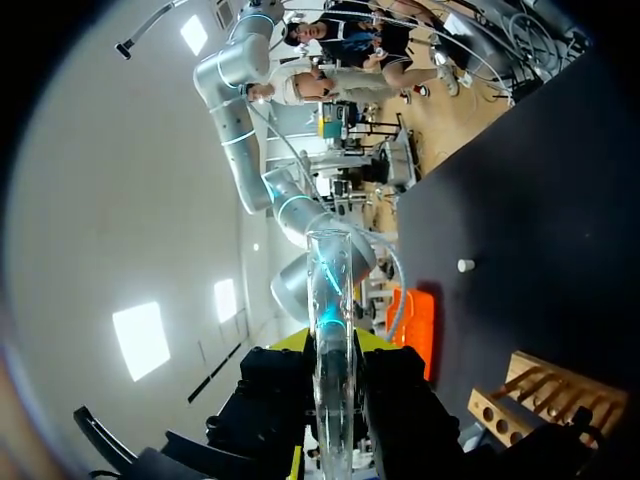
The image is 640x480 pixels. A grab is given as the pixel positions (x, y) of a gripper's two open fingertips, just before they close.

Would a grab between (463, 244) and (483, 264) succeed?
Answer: No

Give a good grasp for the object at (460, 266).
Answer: [[468, 253], [470, 276]]

